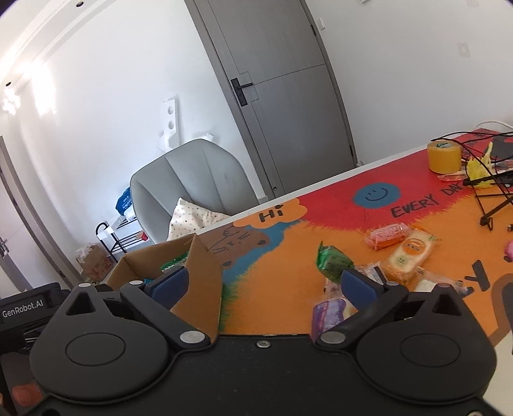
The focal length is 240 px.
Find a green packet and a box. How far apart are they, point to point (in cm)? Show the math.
Green packet: pixel (332, 262), depth ≈ 24.9 cm
Box: pixel (198, 308), depth ≈ 25.0 cm
Gap in the image plane ≈ 15.8 cm
Depth gap = 25.0 - 24.9 = 0.1 cm
Total distance = √(gap in the image plane² + depth gap²) = √(15.8² + 0.1²) = 15.8 cm
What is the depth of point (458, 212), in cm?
28.9
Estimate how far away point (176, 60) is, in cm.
149.6
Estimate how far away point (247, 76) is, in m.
1.615
